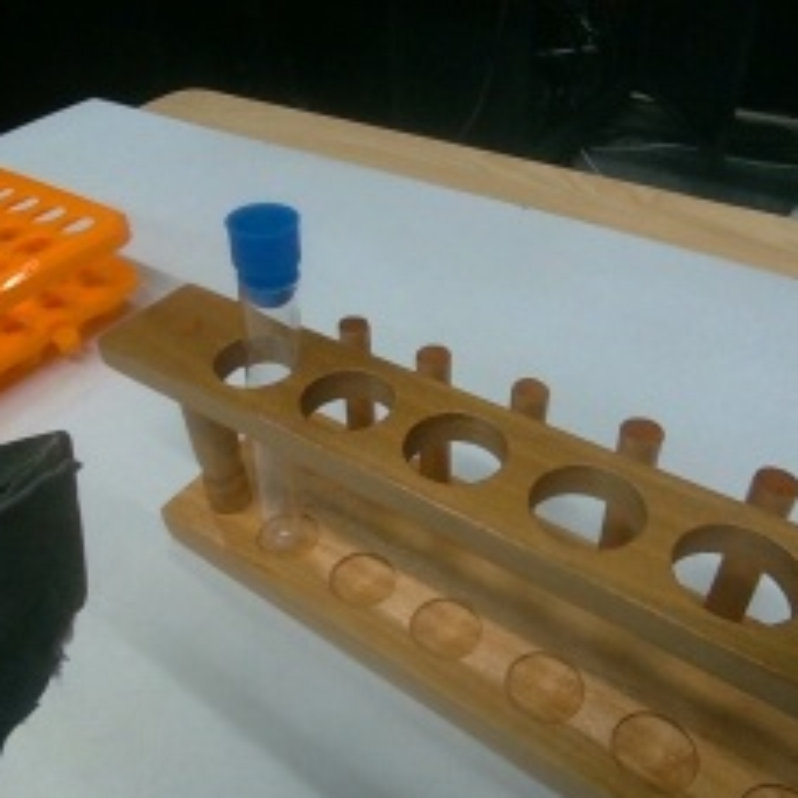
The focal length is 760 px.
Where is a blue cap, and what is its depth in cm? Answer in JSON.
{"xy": [264, 222], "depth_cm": 16.6}
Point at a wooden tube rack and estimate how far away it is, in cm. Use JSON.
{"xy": [705, 722], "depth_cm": 18.7}
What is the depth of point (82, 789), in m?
0.202
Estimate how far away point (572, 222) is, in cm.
40.9
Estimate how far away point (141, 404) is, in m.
0.321
